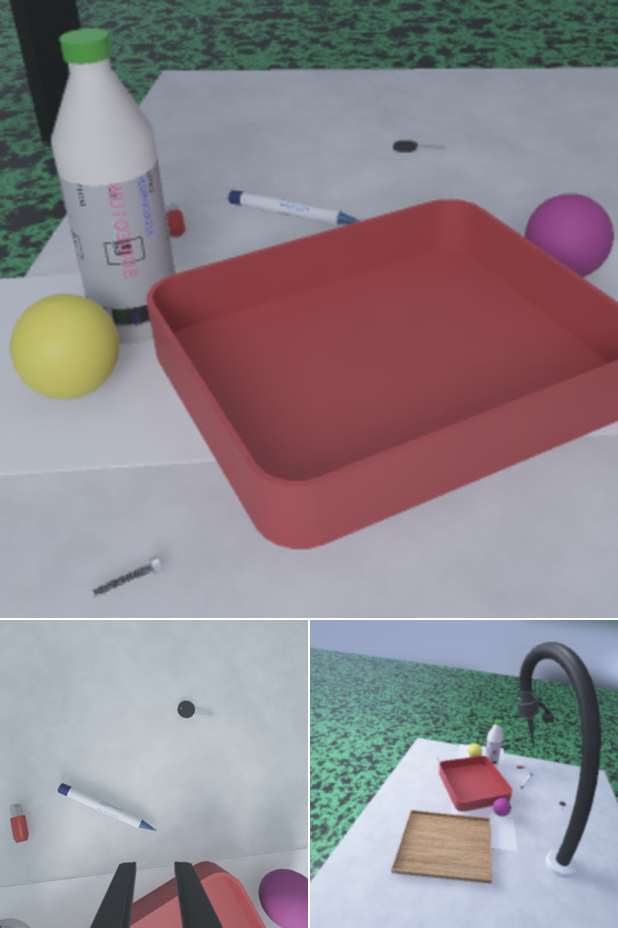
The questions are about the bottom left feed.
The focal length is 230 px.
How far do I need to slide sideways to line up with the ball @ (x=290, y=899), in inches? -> 5.9 inches right, more or less.
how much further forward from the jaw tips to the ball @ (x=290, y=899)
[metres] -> That'd be 0.124 metres.
